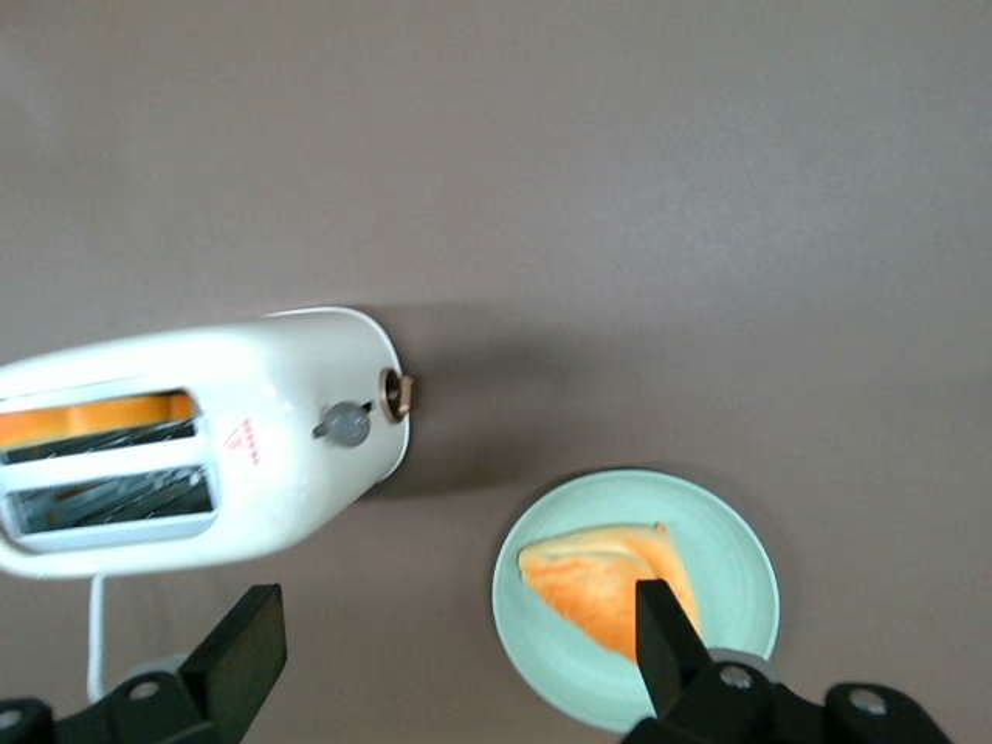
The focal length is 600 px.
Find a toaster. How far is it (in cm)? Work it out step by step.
Pixel: (265, 465)
Opposite edges: (108, 343), (268, 554)
Span in pixels = √((268 - 108)² + (554 - 343)²) = 265 px
Real span ≈ 14.0 cm
Depth = focal length · real span / span in pixels = 600 · 14.0 / 265 = 31.7 cm
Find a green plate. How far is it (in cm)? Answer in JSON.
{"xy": [729, 535], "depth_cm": 42.0}
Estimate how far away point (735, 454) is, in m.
0.422
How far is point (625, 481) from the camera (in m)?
0.431
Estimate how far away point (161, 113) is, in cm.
45.5
